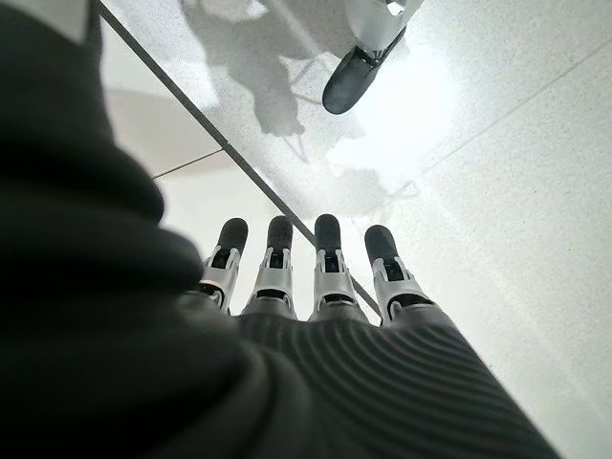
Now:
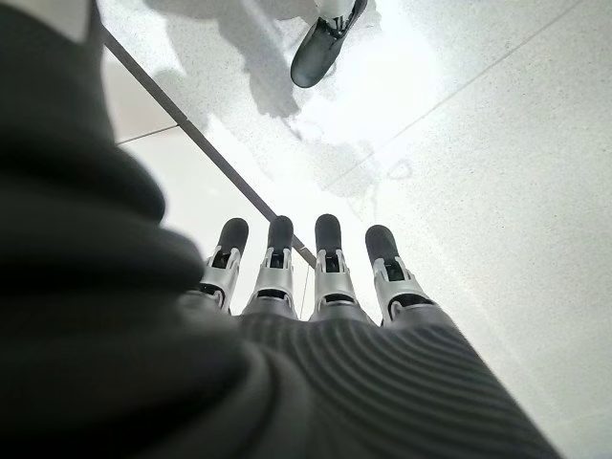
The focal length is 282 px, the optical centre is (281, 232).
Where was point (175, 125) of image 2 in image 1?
[220, 149]
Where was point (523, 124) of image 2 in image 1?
[586, 140]
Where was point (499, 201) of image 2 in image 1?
[562, 221]
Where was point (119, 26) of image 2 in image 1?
[163, 53]
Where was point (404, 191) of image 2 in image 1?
[457, 212]
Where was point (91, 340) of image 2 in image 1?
on the gripper
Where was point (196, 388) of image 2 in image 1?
on the gripper
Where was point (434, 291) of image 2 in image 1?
[490, 319]
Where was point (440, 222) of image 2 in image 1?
[496, 244]
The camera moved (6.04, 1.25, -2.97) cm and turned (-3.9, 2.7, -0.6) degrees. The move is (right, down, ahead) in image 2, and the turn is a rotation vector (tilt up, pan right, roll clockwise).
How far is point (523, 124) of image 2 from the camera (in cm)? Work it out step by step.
Same point in image 1: (586, 140)
Lens distortion: too large to triangulate
Depth ≈ 52.6 cm
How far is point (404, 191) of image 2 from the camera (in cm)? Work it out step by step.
Same point in image 1: (457, 212)
Lens distortion: small
With the camera's turn undone = (457, 212) rotated by (3.9, -2.7, 0.6) degrees = (440, 195)
Shift in x = 440 − 404 = 36 px
Pixels from centre = 440 − 281 = 159 px
Depth = (focal length × move right − pixels from centre × move ahead) ÷ shift = (282 × 6.04 − 159 × (-2.97)) ÷ 36 = (1703.28 − (-472.23)) ÷ 36 = 2175.51 ÷ 36 = 60.4 cm
